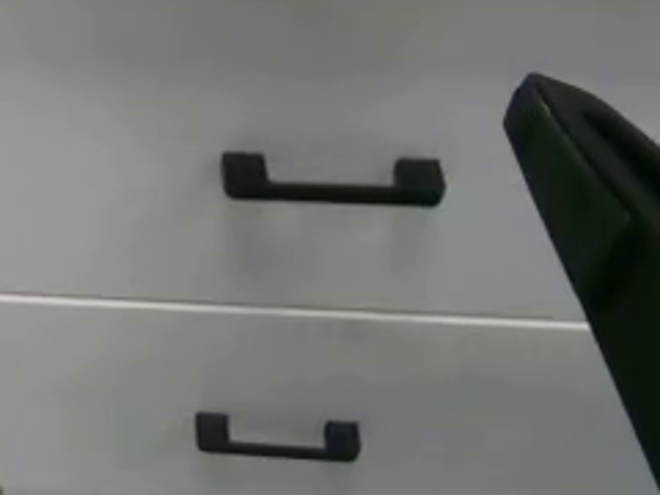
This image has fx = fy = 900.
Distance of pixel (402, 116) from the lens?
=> Around 417 millimeters.
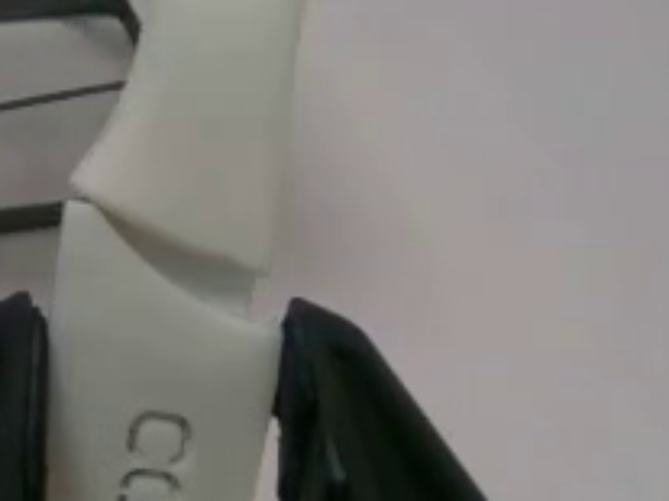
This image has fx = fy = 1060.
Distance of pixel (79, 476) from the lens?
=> Around 113 millimeters.
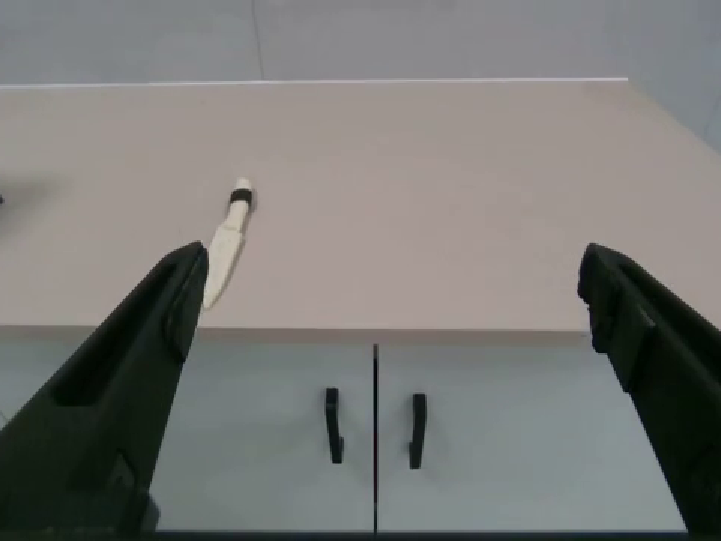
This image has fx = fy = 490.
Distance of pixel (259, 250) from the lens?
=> Around 467 millimeters.
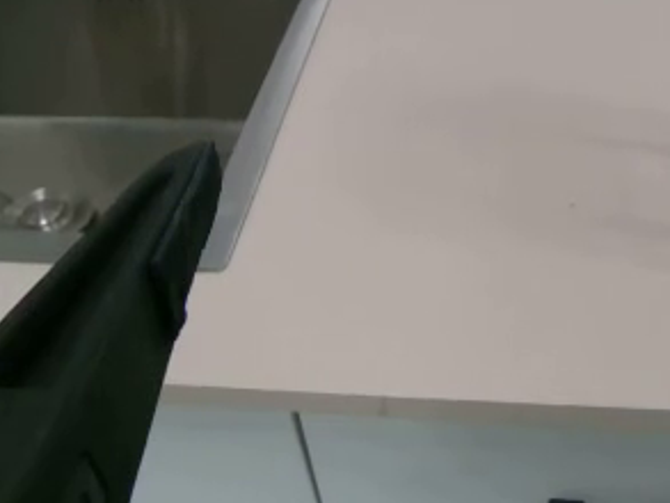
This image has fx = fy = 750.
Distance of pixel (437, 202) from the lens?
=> Around 411 millimeters.
